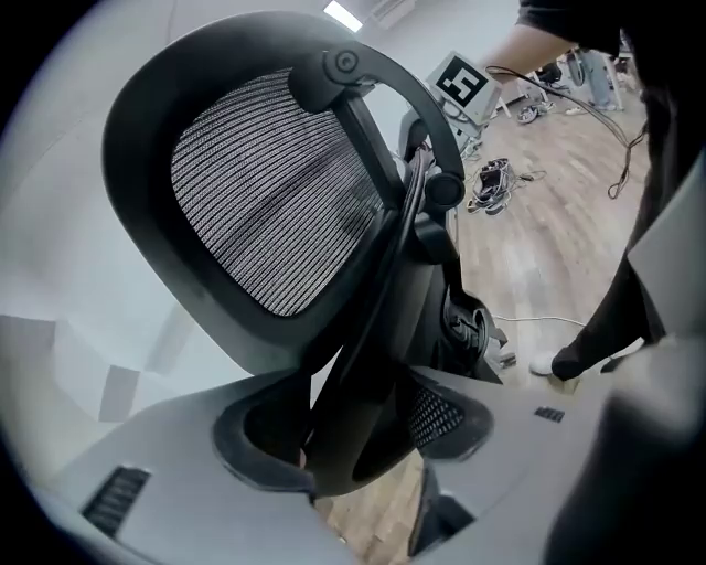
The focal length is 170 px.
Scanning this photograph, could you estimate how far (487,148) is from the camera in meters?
1.659

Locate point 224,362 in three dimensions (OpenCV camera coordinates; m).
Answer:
(-0.965, 0.605, 0.982)

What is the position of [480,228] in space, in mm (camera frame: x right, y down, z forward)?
(1107, -461, 1222)

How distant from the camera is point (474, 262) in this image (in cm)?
112.7

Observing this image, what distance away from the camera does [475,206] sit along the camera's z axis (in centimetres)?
134.8

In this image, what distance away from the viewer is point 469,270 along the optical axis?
1131mm

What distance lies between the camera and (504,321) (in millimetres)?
779

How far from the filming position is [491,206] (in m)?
1.186

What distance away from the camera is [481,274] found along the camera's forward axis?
3.398 ft

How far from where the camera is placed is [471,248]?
47.38 inches

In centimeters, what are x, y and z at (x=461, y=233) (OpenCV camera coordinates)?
(100.4, -45.0, 136.9)

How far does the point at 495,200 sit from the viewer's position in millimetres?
1168
